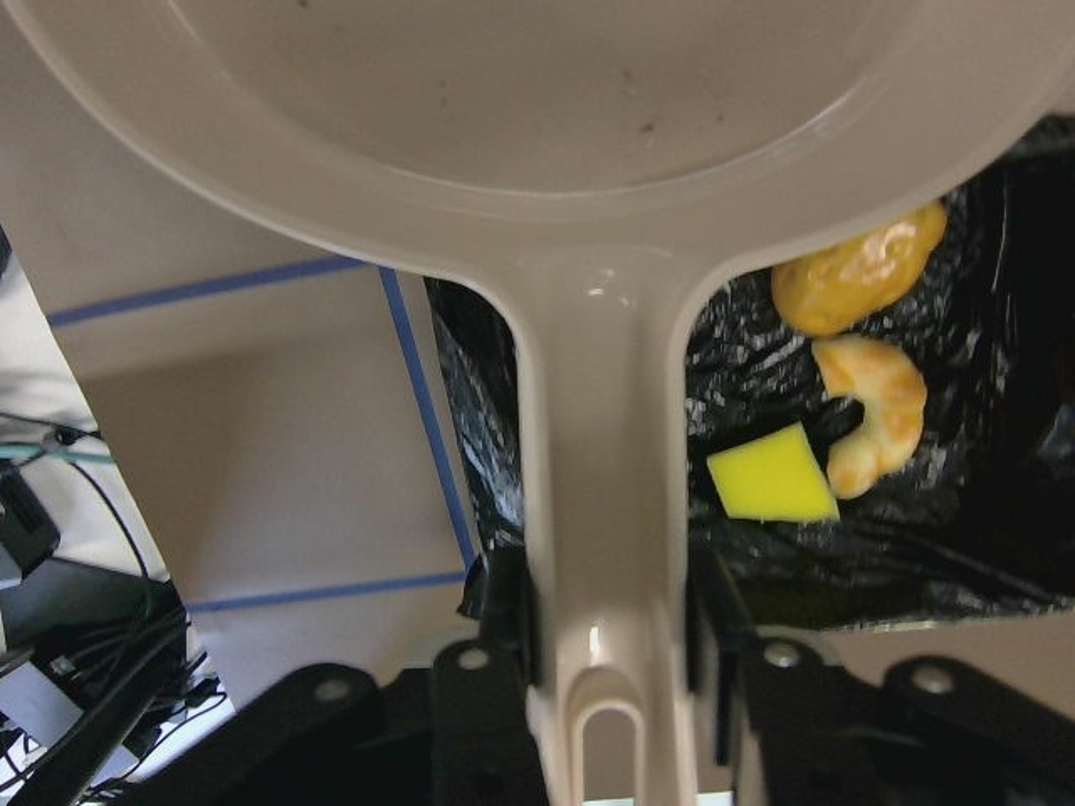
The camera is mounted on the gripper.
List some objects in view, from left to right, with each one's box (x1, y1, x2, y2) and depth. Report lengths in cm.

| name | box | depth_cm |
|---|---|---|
| black plastic bag | [427, 119, 1075, 628] | 43.1 |
| yellow sponge | [707, 423, 840, 522] | 44.1 |
| yellow potato | [771, 202, 947, 336] | 39.7 |

